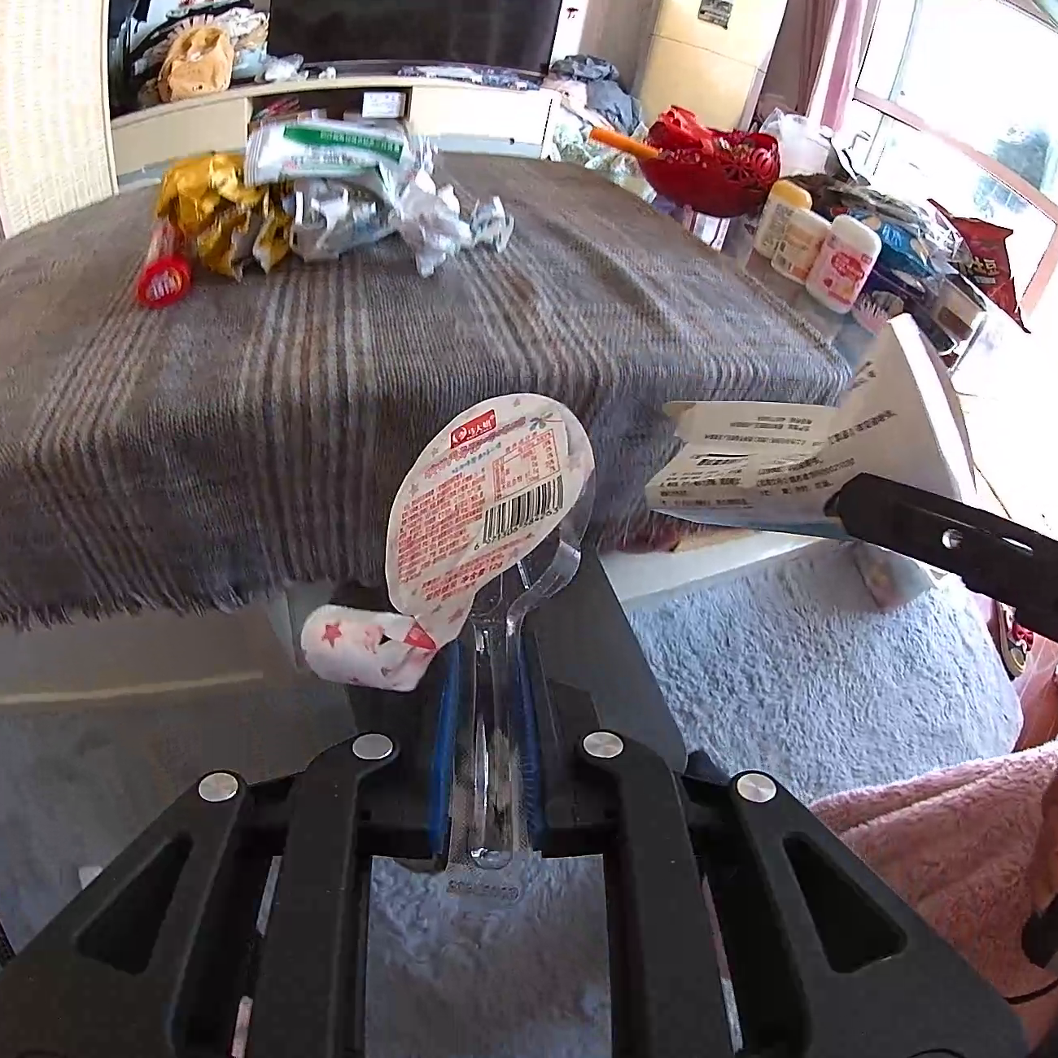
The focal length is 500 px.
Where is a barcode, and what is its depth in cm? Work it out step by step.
Position in the image: (535, 504)
Edges: (483, 528), (562, 491)
Size in pixels = √((562 − 483)² + (528 − 491)²) = 87 px
Real size ≈ 2.1 cm
Depth = focal length × real size / size in pixels = 500 × 2.1 / 87 = 12.1 cm
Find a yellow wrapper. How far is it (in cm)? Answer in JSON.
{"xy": [232, 222], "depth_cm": 22.2}
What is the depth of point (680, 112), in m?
0.514
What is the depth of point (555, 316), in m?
0.264
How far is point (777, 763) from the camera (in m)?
0.501
